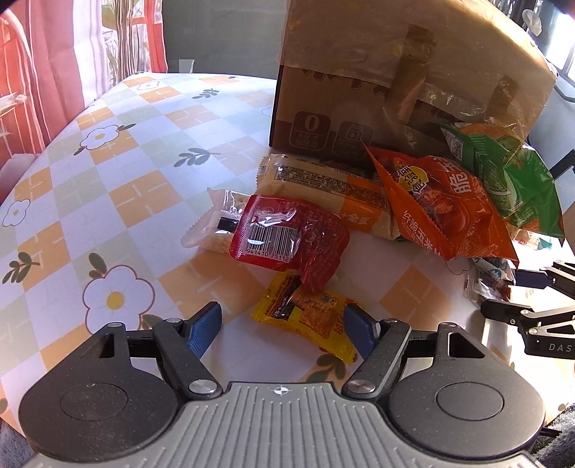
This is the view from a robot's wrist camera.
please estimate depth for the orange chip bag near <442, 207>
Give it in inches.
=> 6.2 inches
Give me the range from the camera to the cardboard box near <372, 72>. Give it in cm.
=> 19.0 centimeters
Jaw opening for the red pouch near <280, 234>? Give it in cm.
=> 7.1 centimeters
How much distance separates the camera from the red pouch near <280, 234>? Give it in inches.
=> 6.8 inches
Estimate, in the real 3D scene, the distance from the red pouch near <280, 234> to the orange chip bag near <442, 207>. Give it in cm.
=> 11.2 centimeters
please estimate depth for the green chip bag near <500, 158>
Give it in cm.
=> 14.3 centimeters
